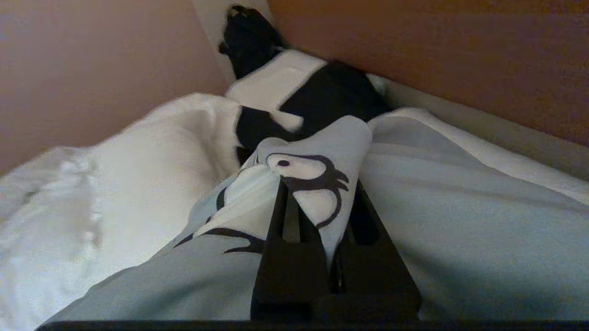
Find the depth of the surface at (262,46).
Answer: approx. 55.9 in
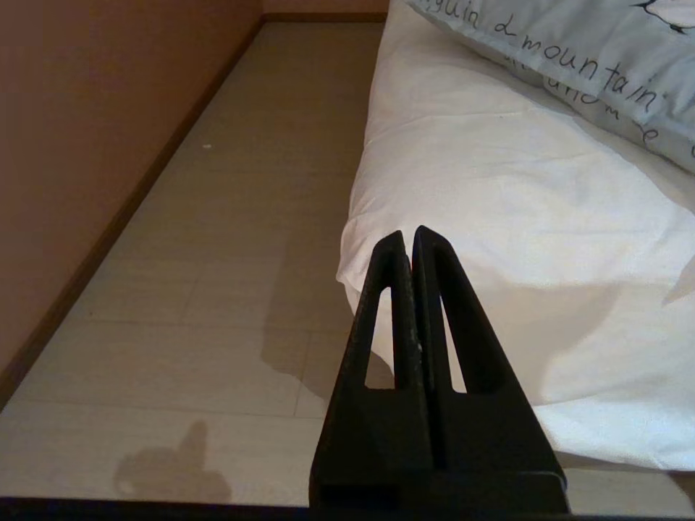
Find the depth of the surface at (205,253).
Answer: approx. 47.0 in
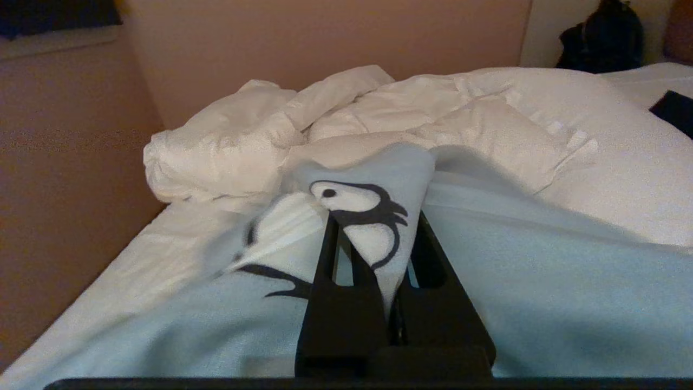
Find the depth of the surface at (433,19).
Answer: approx. 79.1 in
